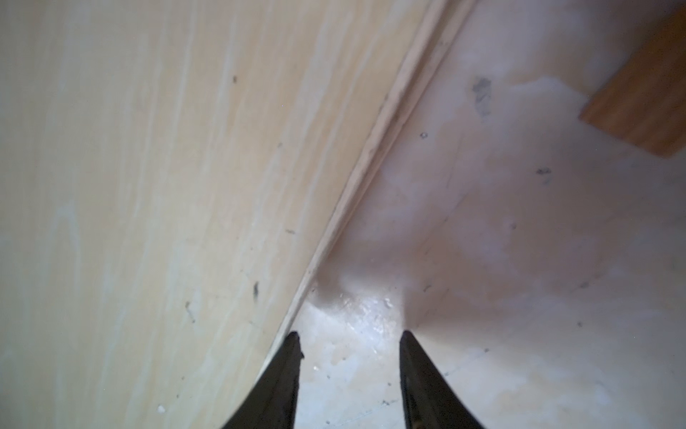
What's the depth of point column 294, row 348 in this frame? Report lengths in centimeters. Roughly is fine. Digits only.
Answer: 8
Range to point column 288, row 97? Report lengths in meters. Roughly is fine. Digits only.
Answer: 0.08
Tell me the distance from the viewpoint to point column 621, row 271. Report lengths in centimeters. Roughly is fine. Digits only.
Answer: 9
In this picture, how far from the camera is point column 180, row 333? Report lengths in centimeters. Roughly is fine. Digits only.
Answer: 12
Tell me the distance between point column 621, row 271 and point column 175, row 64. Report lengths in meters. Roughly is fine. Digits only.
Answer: 0.18
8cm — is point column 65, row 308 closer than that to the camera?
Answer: No
